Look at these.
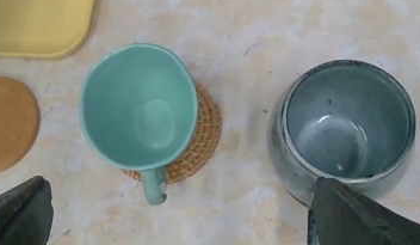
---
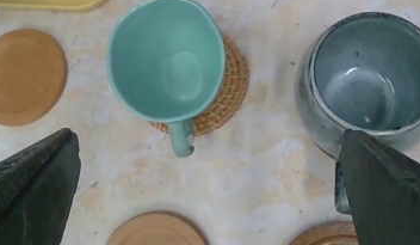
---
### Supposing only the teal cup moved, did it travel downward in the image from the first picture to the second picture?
no

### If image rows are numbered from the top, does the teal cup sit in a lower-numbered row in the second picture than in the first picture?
yes

